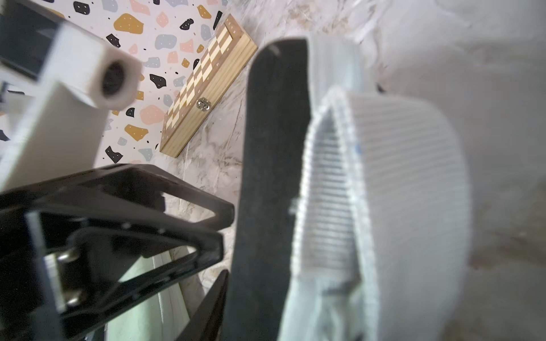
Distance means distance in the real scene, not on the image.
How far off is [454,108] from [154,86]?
0.642 metres

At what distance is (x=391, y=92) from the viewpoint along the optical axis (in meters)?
0.124

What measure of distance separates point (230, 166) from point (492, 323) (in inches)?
8.27

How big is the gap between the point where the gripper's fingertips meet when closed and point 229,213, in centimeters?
6.2

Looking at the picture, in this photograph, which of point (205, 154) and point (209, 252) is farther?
point (205, 154)

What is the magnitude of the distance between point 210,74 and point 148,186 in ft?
0.735

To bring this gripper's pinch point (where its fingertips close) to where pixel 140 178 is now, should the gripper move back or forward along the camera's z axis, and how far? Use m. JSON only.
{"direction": "forward", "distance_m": 0.044}

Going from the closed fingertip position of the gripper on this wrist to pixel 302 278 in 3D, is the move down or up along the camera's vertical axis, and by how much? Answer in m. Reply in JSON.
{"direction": "up", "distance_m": 0.025}

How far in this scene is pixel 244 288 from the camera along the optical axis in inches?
1.99

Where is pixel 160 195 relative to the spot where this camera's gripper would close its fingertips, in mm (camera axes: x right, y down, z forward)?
(-84, -32, 52)

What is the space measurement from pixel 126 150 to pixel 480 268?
0.693 metres

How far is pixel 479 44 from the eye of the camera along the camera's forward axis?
10.0 cm

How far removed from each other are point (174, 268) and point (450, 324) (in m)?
0.125

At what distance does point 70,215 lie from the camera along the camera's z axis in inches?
3.13

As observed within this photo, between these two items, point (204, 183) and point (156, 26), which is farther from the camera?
point (156, 26)

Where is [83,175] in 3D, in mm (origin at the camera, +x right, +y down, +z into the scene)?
(-109, 3, 112)

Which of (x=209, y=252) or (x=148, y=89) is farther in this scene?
(x=148, y=89)

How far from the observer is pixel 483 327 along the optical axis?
70mm

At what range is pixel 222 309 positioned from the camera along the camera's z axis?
6.9 cm

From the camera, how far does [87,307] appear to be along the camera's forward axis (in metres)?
0.090

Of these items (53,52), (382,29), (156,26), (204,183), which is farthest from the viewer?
(156,26)

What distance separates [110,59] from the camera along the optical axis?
0.329ft

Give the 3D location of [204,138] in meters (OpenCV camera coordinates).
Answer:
(-0.103, -0.046, 0.307)

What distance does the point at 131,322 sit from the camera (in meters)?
0.175

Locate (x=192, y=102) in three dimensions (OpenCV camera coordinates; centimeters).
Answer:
(-12.6, -10.2, 31.5)

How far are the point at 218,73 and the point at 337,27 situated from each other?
0.592 ft

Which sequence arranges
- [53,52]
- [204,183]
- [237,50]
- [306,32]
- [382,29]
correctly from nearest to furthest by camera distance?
1. [53,52]
2. [382,29]
3. [306,32]
4. [204,183]
5. [237,50]
